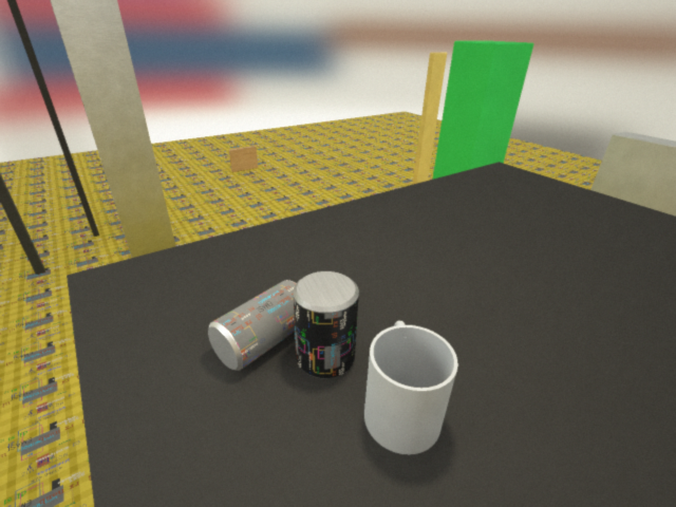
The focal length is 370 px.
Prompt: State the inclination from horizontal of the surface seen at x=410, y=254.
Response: ~0°.

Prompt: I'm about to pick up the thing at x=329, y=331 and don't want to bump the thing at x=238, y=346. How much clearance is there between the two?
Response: ~0.4 inches.

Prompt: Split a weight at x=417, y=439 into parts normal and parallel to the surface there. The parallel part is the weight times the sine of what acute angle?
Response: ~90°.

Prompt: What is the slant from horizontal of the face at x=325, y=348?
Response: ~90°.

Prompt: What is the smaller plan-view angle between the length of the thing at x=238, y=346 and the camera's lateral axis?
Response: ~49°.

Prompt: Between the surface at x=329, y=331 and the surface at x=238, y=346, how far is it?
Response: ~4.2 inches.

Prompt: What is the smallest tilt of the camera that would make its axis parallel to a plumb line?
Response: ~59°.

